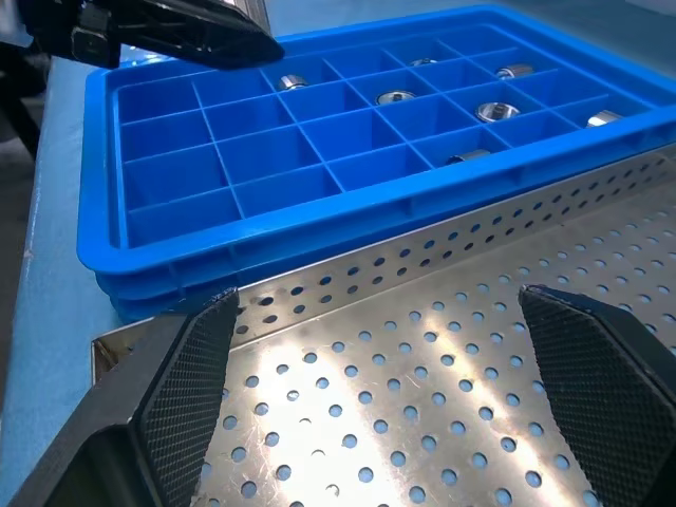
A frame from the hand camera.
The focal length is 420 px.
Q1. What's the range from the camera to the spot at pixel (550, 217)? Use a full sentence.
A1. The z-distance from the camera to the spot at pixel (550, 217) is 26.2 centimeters.

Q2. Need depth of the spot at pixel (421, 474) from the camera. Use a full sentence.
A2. The camera sees the spot at pixel (421, 474) at a depth of 17.1 centimeters.

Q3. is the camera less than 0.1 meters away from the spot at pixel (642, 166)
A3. no

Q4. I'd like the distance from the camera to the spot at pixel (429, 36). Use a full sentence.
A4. The camera is separated from the spot at pixel (429, 36) by 40.7 centimeters.

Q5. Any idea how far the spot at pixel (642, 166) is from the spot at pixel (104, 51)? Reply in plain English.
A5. Straight-line distance, the spot at pixel (642, 166) to the spot at pixel (104, 51): 32.3 centimeters.

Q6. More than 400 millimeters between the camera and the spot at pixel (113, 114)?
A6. no

